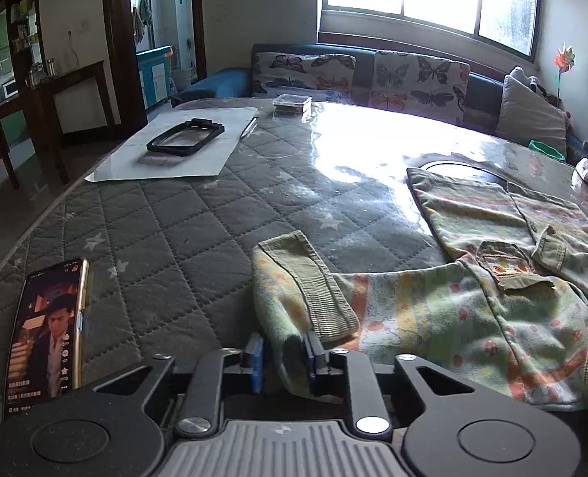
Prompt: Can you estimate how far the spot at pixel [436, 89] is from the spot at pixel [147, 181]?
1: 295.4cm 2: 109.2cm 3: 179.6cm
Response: 3

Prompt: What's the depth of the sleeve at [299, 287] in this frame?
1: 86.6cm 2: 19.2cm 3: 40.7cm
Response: 2

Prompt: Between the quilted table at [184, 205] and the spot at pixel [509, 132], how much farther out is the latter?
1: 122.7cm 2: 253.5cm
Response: 1

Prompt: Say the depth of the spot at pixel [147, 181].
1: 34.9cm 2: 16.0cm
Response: 1

